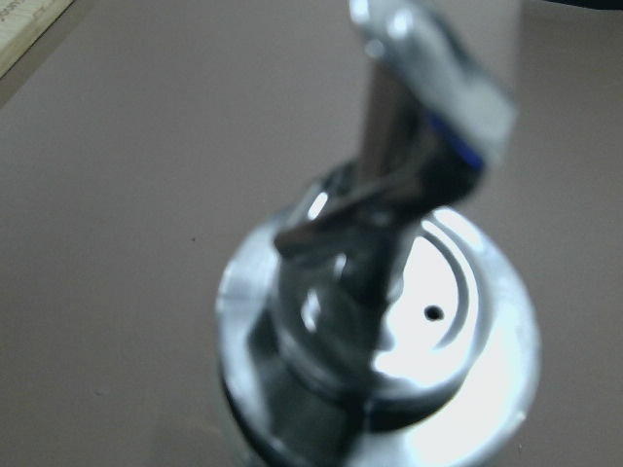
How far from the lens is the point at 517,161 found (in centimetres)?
31.5

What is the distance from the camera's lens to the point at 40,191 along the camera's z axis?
0.28 meters

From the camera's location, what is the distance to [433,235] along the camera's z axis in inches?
4.46

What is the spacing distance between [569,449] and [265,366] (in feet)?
0.60

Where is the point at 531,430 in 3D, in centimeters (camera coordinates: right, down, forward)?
(10.5, 9.6, 21.7)

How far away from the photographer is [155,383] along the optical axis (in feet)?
0.73

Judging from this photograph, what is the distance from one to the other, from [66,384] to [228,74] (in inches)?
9.71

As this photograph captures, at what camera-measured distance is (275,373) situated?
4.35 inches

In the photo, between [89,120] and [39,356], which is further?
[89,120]

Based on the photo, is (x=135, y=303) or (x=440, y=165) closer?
(x=440, y=165)

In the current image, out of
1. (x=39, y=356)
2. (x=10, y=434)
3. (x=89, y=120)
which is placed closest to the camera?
(x=10, y=434)

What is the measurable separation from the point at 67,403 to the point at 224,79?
24.8 centimetres

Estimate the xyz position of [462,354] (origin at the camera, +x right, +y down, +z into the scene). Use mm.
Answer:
(33, 27, 100)

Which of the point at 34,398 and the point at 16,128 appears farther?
the point at 16,128

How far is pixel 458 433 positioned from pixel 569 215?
23.9cm

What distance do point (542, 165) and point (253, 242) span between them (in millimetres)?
254

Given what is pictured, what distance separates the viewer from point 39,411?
212 mm

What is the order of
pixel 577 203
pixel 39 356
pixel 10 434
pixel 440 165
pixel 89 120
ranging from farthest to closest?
pixel 89 120 > pixel 577 203 > pixel 39 356 > pixel 10 434 > pixel 440 165

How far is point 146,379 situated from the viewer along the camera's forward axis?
22.2 centimetres

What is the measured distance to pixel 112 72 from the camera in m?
0.35

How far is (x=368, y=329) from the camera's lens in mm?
103

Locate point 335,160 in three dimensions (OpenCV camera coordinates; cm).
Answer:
(1.6, -5.0, 30.9)

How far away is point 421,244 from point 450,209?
0.617 ft
